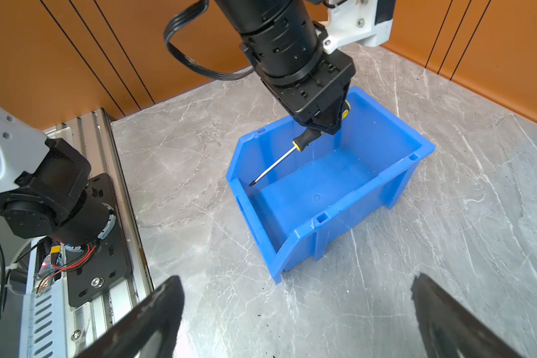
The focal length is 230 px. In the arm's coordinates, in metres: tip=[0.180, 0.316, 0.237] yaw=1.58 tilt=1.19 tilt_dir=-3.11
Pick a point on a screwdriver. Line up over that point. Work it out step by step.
Screwdriver: at (309, 137)
Where the gripper would land: (304, 342)
Offset right in the image ≈ 0.011 m
Offset up in the image ≈ 0.174 m
Image right, in the arm's axes = (cos(yaw), sin(yaw)) = (cos(1.58), sin(1.58)) = (-0.009, 1.000)
Image up, in the arm's axes = (-sin(yaw), cos(yaw)) = (-1.000, -0.009)
Move = offset right × image right + offset up × image up = 0.011 × (-0.009, 1.000) + 0.174 × (-1.000, -0.009) = (-0.174, 0.009) m
Target = tip + move = (0.180, 0.316) + (-0.174, 0.009) = (0.006, 0.325) m
Length of the move = √((-0.174)² + 0.009²) = 0.174 m
Lined up before the move (within 0.02 m)? 0.174 ≥ 0.02, so no
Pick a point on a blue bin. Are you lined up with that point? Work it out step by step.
Blue bin: at (331, 183)
Where the gripper would land: (304, 342)
Offset right in the image ≈ 0.050 m
Offset up in the image ≈ 0.201 m
Image right, in the arm's axes = (cos(yaw), sin(yaw)) = (cos(1.58), sin(1.58)) = (-0.009, 1.000)
Image up, in the arm's axes = (-sin(yaw), cos(yaw)) = (-1.000, -0.009)
Move = offset right × image right + offset up × image up = 0.050 × (-0.009, 1.000) + 0.201 × (-1.000, -0.009) = (-0.201, 0.048) m
Target = tip + move = (0.180, 0.316) + (-0.201, 0.048) = (-0.021, 0.364) m
Length of the move = √((-0.201)² + 0.048²) = 0.207 m
Lined up (within 0.02 m)? 0.207 ≥ 0.02, so no
